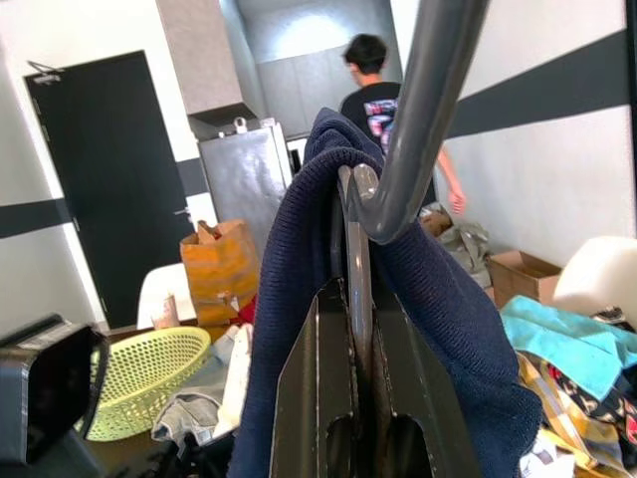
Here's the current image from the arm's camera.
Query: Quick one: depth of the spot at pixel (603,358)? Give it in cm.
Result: 66.5 centimetres
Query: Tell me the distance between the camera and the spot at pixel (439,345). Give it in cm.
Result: 10.6 centimetres
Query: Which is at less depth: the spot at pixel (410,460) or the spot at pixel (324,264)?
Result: The spot at pixel (410,460)
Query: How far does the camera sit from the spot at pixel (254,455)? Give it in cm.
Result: 10.7 centimetres
